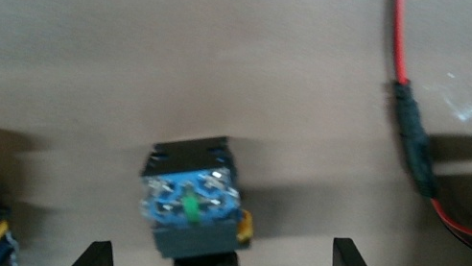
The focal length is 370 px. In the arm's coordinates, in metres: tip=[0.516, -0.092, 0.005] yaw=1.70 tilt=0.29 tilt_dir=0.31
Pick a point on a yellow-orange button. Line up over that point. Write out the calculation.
Yellow-orange button: pixel (197, 241)
Spot straight below the gripper: (225, 247)
Error right in the image ~ -0.010 m
Error up in the image ~ 0.014 m
Image right, in the arm's axes = (cos(yaw), sin(yaw)) = (cos(1.70), sin(1.70)) = (-0.129, 0.992)
Image up, in the arm's axes = (-sin(yaw), cos(yaw)) = (-0.992, -0.129)
Move = error right * image right + error up * image up = -0.010 * (-0.129, 0.992) + 0.014 * (-0.992, -0.129) = (-0.013, -0.012) m
New position = tip + move = (0.516, -0.092) + (-0.013, -0.012) = (0.503, -0.104) m
Length of the move = sqrt((-0.013)**2 + (-0.012)**2) = 0.018 m
Lined up before moving (within 0.02 m)? 0.018 < 0.02, so yes
